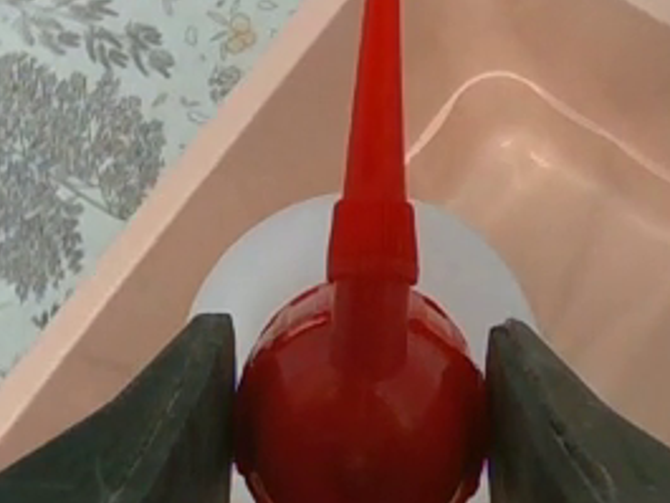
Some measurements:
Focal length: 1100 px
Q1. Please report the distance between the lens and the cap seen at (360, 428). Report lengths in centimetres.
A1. 12.6 cm, roughly.

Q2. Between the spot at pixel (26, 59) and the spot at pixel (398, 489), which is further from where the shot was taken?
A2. The spot at pixel (26, 59) is farther.

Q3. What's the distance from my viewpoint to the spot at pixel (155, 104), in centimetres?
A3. Approximately 47.9 cm.

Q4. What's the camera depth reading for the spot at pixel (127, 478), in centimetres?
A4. That's 9.0 cm.

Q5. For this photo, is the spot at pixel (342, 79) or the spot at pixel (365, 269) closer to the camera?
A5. The spot at pixel (365, 269) sits closer.

